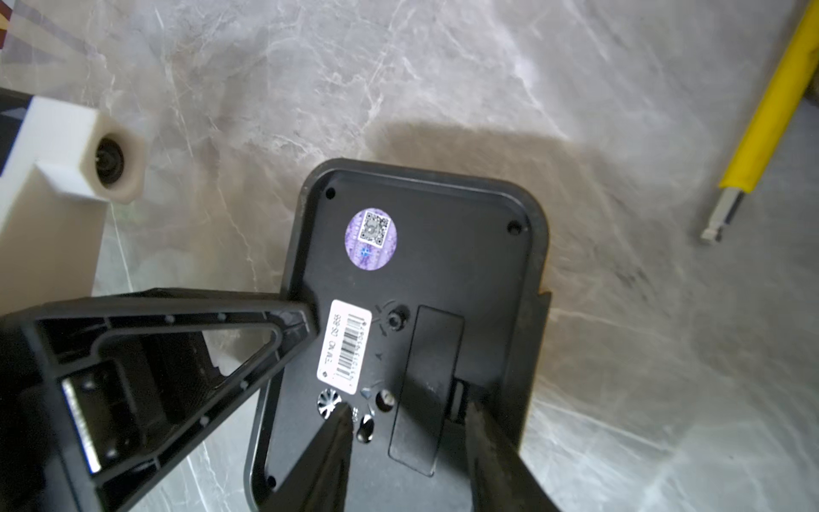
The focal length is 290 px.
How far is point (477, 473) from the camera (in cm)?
8.4
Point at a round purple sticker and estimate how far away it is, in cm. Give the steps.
Location: (371, 237)
Edges: (370, 208), (370, 270)
Size in the image = 270 - 208 = 62 px
Physical size ≈ 2.4 cm
Depth = focal length · physical size / size in the image = 290 · 2.4 / 62 = 11.2 cm
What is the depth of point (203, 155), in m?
0.201
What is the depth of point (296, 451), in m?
0.123
